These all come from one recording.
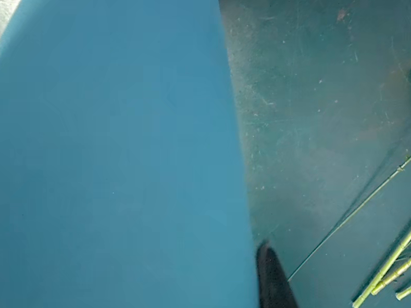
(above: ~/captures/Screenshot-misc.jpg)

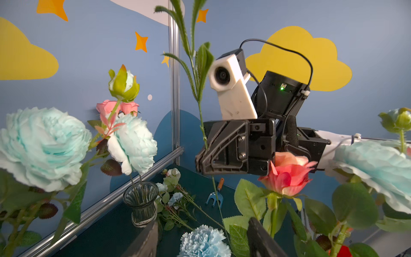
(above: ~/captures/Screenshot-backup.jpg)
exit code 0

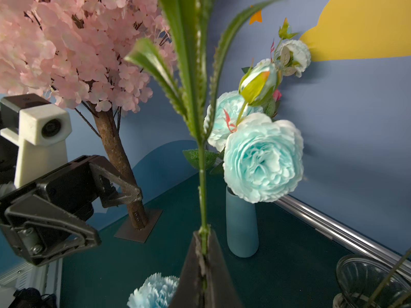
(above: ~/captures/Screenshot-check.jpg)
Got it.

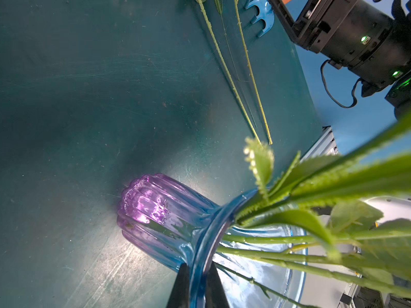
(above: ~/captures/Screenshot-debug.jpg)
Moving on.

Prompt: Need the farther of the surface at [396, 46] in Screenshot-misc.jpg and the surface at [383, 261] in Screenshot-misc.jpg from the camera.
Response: The surface at [383, 261] in Screenshot-misc.jpg.

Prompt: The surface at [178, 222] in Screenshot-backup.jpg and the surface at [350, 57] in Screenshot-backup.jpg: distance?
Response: 76.1 centimeters.

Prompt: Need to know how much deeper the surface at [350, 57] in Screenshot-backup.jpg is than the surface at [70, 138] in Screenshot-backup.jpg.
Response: 30.4 centimeters.

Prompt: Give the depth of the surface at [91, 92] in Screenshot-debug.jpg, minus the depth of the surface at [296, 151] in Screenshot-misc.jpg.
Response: -5.2 centimeters.

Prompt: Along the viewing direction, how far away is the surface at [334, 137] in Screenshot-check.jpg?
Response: 44.6 centimeters.

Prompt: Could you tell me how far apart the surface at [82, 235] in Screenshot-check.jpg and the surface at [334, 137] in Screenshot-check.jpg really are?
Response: 53.5 centimeters.

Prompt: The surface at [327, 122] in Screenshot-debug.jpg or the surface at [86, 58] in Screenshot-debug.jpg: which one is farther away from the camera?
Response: The surface at [327, 122] in Screenshot-debug.jpg.

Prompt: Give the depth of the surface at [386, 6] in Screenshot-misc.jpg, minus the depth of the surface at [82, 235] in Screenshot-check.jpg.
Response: 7.4 centimeters.

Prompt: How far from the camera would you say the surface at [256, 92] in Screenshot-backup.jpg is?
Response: 25.0 centimeters.

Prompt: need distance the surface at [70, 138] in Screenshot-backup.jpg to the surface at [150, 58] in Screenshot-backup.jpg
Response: 52.6 centimeters.

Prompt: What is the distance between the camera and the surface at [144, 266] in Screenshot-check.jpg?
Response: 57.9 centimeters.

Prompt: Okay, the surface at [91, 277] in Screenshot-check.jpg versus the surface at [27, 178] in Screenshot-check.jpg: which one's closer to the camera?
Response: The surface at [27, 178] in Screenshot-check.jpg.

